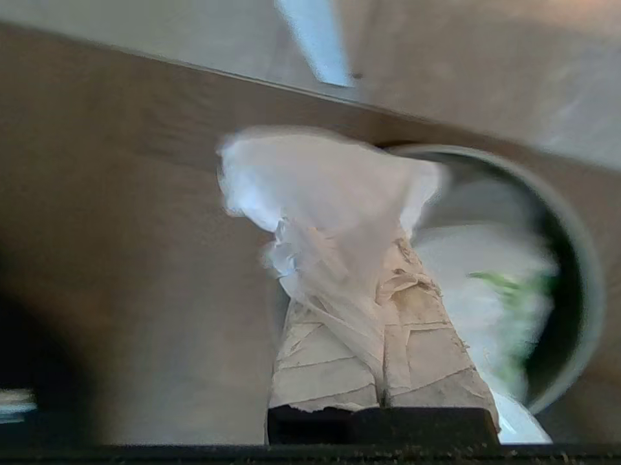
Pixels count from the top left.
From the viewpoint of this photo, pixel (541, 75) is 52.4 cm away.
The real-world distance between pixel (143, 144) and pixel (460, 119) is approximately 43.8 cm.
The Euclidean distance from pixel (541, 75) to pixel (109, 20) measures 58.3 cm.
